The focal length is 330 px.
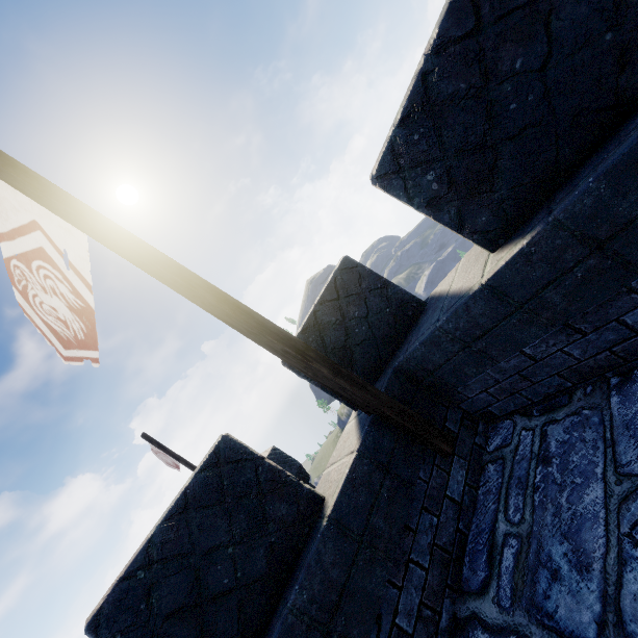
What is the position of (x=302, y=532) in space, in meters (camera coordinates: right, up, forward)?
(-0.12, -1.59, 2.46)

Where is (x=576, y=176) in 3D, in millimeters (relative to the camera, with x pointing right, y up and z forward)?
(1303, 720, 1703)

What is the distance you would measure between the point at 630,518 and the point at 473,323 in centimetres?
127

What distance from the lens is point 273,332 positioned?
2.88m

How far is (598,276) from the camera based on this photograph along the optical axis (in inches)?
69.6

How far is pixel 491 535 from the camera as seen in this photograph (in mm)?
2285

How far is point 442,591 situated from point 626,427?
158cm

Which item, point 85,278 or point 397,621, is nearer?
point 397,621

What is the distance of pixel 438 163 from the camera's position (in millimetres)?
2025

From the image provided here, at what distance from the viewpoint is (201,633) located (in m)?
2.02

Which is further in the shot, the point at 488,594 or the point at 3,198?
the point at 3,198

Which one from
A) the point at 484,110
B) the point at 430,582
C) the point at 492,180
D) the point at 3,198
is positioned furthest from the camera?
the point at 3,198

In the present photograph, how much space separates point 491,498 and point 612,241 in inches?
76.1

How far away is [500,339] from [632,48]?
158 cm

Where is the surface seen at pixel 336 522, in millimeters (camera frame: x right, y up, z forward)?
(125, -1425, 2301)

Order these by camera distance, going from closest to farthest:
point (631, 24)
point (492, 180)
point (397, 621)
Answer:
point (631, 24) < point (492, 180) < point (397, 621)

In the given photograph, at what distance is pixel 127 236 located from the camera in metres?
3.01

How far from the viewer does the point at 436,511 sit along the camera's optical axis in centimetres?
253

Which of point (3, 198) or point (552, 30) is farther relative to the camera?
point (3, 198)

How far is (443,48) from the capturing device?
1663 millimetres

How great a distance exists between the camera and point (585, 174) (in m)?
1.61

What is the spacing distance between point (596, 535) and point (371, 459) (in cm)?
137

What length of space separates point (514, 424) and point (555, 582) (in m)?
1.21
